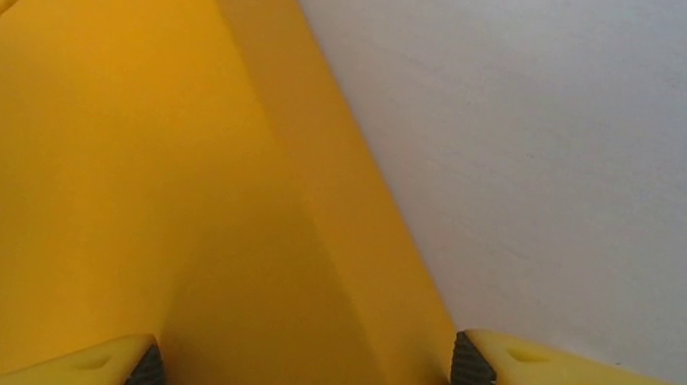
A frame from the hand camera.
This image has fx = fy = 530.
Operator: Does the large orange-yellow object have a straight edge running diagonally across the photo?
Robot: Yes, it has a straight edge that runs diagonally across the photo.
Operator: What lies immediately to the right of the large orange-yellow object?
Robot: A pale greyish-white surface lies to the right of the large orange-yellow object.
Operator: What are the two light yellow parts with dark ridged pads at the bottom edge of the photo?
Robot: They are the fingers of the gripper.
Operator: If I'm the end effector, what's the offset to the spot at 142,174 from my fingertips?
Robot: Left by 29mm, then up by 32mm, then forward by 11mm
